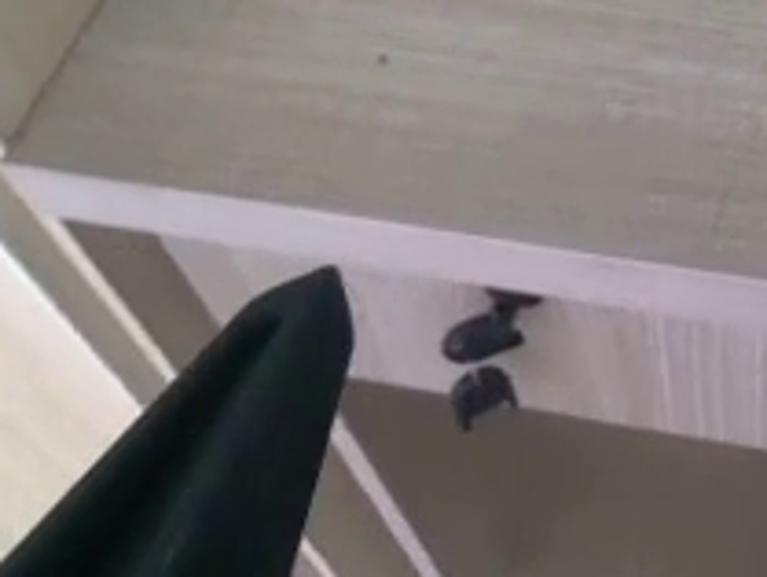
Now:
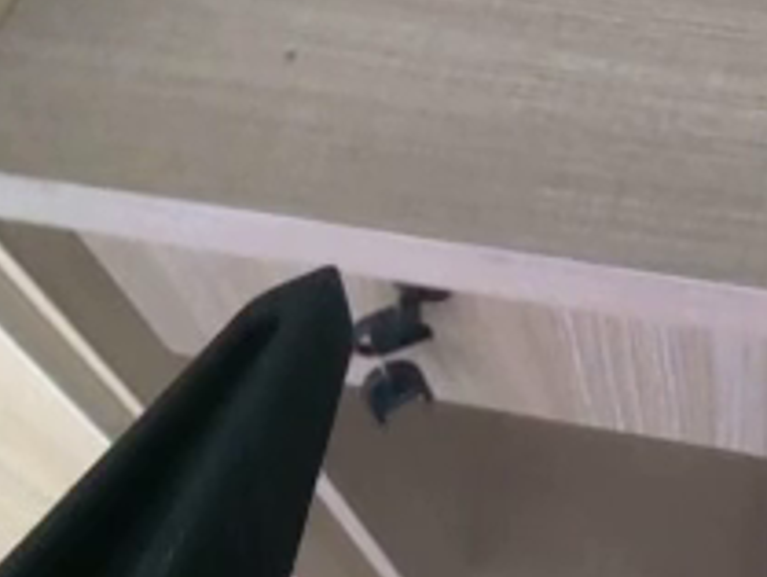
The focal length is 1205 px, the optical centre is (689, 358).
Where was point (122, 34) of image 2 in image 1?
[211, 38]
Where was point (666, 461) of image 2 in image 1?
[703, 466]
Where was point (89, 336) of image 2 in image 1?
[161, 341]
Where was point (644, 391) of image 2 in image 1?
[728, 398]
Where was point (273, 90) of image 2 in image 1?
[367, 94]
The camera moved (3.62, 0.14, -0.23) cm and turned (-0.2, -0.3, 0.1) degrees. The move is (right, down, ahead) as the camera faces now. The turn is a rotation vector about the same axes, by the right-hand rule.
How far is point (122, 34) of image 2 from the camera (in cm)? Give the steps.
Match in image 1: (211, 38)
Lens distortion: small
Corrected for the turn = (211, 38) rotated by (0.2, 0.3, -0.1) degrees = (217, 35)
Disparity in x = 217 - 122 = 95 px
Pixels from centre = 217 - 689 = -472 px
Depth = (focal length × move right - pixels from centre × move ahead) / disparity = (1205 × 3.62 - (-472) × (-0.23)) / 95 = (4362.1 - 108.56) / 95 = 4253.54 / 95 = 44.8 cm
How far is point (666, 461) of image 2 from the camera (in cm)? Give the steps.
Match in image 1: (703, 466)
Lens distortion: small
Corrected for the turn = (703, 466) rotated by (0.2, 0.3, -0.1) degrees = (709, 462)
Disparity in x = 709 - 666 = 43 px
Pixels from centre = 709 - 689 = 20 px
Depth = (focal length × move right - pixels from centre × move ahead) / disparity = (1205 × 3.62 - 20 × (-0.23)) / 43 = (4362.1 - (-4.6)) / 43 = 4366.7 / 43 = 101.6 cm
